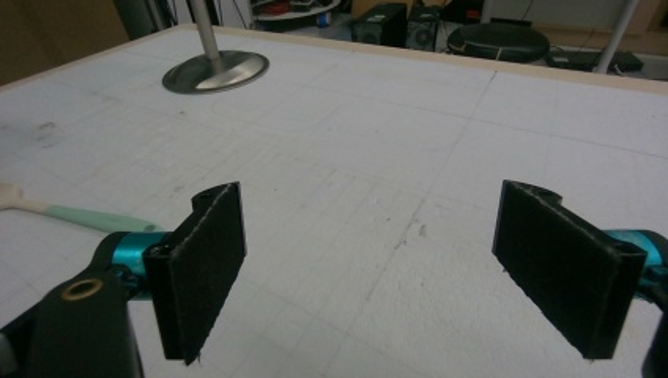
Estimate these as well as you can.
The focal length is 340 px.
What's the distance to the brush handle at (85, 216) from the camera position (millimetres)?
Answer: 262
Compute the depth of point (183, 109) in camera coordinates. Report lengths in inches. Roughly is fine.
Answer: 16
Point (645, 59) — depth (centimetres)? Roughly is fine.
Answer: 192
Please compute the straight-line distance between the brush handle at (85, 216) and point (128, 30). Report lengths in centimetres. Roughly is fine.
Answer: 242
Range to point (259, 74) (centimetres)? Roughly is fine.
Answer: 46
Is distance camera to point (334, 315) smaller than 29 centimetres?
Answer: Yes
